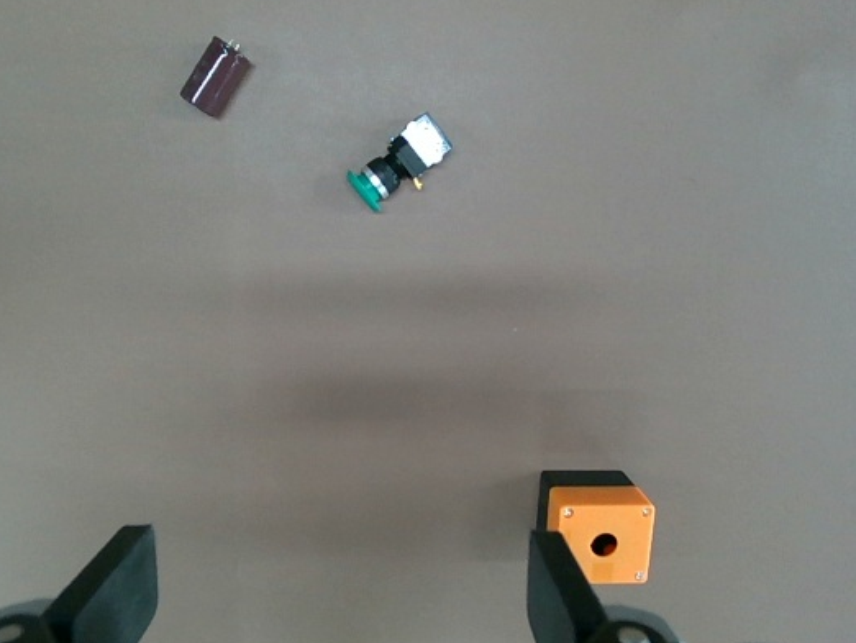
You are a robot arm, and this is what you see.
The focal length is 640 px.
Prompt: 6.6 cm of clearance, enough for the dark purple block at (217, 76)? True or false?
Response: True.

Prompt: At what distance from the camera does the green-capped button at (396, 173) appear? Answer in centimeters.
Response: Its depth is about 48.7 cm.

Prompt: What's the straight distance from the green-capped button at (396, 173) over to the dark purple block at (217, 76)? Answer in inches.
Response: Approximately 5.9 in.

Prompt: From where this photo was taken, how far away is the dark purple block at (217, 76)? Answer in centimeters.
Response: Somewhere near 46.6 cm.

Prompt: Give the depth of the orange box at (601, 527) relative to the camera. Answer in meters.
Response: Estimated at 0.509 m.

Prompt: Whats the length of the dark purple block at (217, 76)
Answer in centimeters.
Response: Best guess, 5.4 cm.

